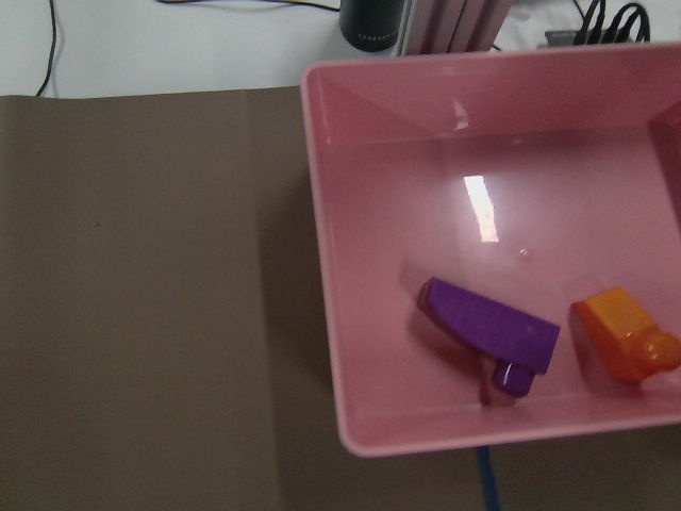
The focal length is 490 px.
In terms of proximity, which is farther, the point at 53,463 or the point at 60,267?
the point at 60,267

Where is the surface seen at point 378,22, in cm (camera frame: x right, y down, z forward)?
(3.9, -24.4, 51.2)

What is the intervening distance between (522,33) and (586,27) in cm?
8.7

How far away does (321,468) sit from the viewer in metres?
0.352

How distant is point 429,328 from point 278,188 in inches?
6.41

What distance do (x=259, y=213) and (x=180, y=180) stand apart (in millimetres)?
71

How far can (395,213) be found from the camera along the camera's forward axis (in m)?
0.396

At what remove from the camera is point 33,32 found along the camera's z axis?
0.556m

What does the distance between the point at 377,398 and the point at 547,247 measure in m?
0.179

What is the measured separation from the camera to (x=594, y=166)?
41.0 centimetres

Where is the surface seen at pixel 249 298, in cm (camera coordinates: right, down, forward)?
(-7.0, 3.1, 38.0)

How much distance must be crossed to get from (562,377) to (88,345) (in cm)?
35.5

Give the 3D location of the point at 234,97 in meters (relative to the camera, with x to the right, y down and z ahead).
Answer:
(-0.090, -0.137, 0.420)

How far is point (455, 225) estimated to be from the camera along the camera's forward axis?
395 millimetres

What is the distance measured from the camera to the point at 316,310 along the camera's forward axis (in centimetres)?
37.8

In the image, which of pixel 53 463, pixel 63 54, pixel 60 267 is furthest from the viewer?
pixel 63 54

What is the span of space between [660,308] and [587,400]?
0.323ft

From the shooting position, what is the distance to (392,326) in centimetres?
37.5

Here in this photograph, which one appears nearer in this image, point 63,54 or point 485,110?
point 485,110

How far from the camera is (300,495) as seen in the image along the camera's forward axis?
348mm

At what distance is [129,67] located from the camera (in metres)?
0.548

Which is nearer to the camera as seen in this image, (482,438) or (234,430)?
(482,438)

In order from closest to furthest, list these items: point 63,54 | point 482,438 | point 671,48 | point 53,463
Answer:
point 482,438
point 671,48
point 53,463
point 63,54
